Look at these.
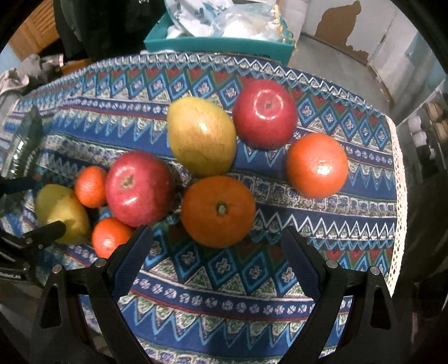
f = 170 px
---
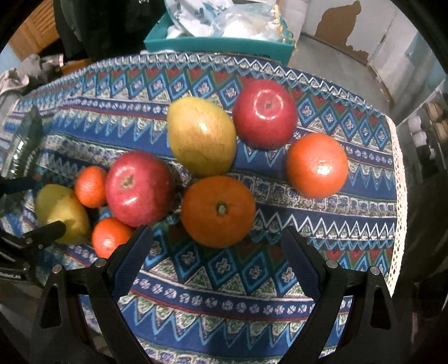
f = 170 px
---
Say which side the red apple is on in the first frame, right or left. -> left
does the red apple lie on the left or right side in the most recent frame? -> left
